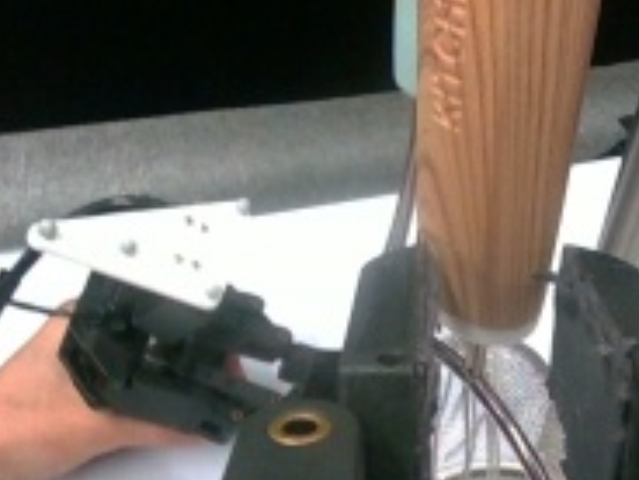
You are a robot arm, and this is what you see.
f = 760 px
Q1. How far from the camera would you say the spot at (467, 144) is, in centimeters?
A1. The camera is 9.5cm from the spot at (467, 144).

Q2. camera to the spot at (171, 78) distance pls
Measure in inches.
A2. It's roughly 54.0in from the lens.

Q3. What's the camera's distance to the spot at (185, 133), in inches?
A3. Maybe 61.6in.

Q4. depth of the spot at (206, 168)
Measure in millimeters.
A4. I'd estimate 1483mm.

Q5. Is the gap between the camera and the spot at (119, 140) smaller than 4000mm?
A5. yes

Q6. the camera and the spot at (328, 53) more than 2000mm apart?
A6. no

